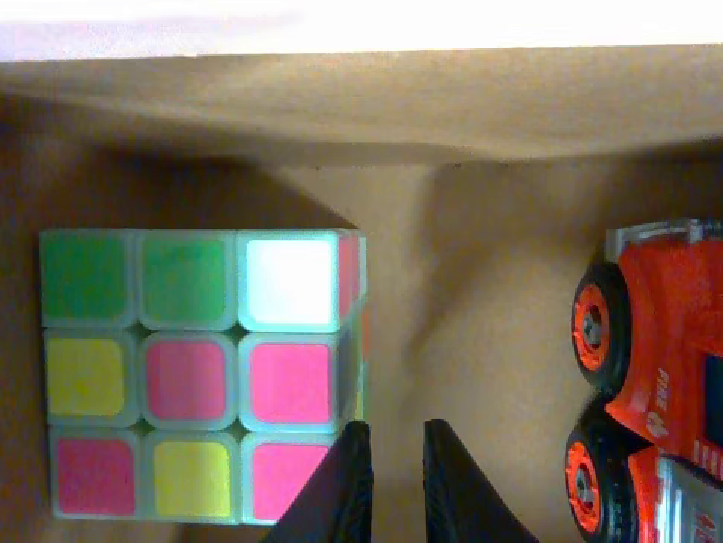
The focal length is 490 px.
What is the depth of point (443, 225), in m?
0.147
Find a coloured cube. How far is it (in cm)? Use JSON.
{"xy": [91, 374], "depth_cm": 10.7}
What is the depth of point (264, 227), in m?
0.148
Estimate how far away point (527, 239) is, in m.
0.146
